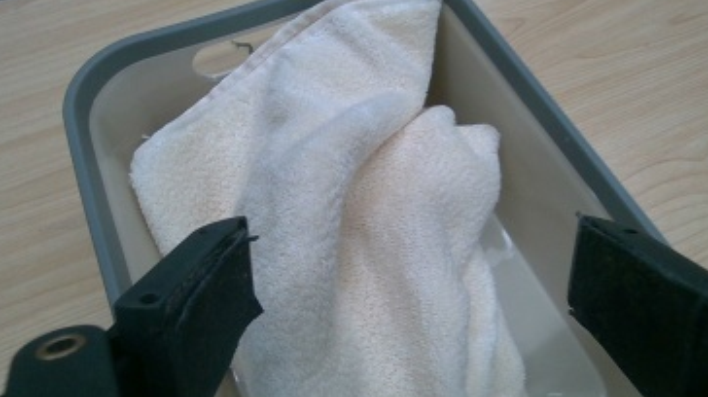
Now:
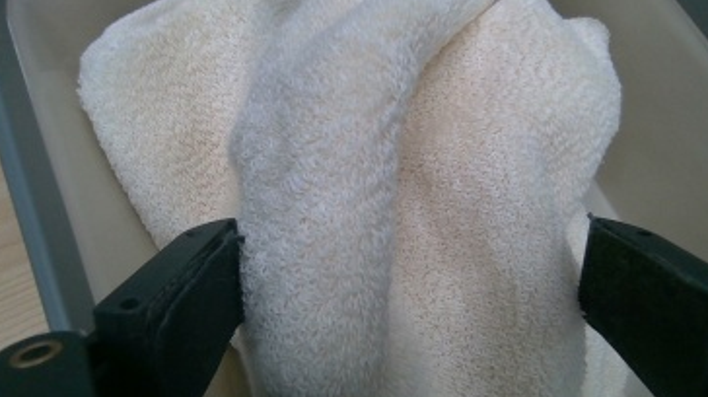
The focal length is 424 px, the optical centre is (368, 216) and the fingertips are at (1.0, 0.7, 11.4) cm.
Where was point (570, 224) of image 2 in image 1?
[469, 265]
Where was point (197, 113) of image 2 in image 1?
[211, 189]
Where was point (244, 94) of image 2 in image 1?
[244, 176]
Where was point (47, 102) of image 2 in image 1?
[111, 181]
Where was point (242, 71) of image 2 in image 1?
[243, 160]
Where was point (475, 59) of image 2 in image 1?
[401, 155]
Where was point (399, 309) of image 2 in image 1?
[346, 320]
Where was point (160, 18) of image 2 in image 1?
[189, 125]
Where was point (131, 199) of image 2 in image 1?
[161, 249]
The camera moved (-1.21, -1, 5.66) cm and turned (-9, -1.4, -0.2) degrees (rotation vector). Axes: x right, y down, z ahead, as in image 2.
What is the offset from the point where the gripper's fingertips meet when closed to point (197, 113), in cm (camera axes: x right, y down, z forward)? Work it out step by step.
In image 1: (211, 189)
Lens distortion: small
Corrected for the turn = (211, 189) rotated by (9, 1.4, 0.2) degrees = (219, 121)
Disparity in x = 219 − 197 = 22 px
Pixels from centre = 219 − 368 = -149 px
Depth = (focal length × move right − pixels from centre × move ahead) ÷ disparity = (424 × (-1.21) − (-149) × 5.66) ÷ 22 = (-513.04 − (-843.34)) ÷ 22 = 330.3 ÷ 22 = 15.0 cm
Right of the camera = (x − centre x) × depth ÷ focal length = (197 − 368) × 15.0 ÷ 424 = -6.0 cm
Down from the camera = (y − centre y) × depth ÷ focal length = (113 − 216) × 15.0 ÷ 424 = -3.6 cm
Offset = (right, down, depth) − fingertips = (-6.0, -3.6, 15.0) − (1.0, 0.7, 11.4) = (-7.0, -4.3, 3.6) cm
Would closing now pinch that exact spot? no
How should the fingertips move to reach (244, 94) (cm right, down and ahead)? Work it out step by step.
In image 1: (244, 176)
Lens distortion: small, but the parallax is too slight for a reliable depth
Estimated depth ≈ 14.8 cm
Right of the camera = (x − centre x) × depth ÷ focal length = (244 − 368) × 14.8 ÷ 424 = -4.3 cm
Down from the camera = (y − centre y) × depth ÷ focal length = (94 − 216) × 14.8 ÷ 424 = -4.3 cm
Offset = (right, down, depth) − fingertips = (-4.3, -4.3, 14.8) − (1.0, 0.7, 11.4) = (-5.3, -5.0, 3.4) cm
Would closing now pinch that exact spot? no
